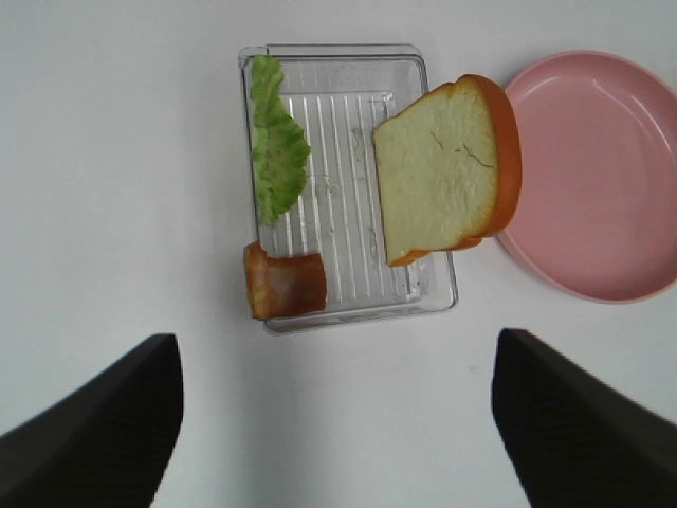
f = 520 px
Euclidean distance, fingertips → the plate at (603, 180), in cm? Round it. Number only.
40
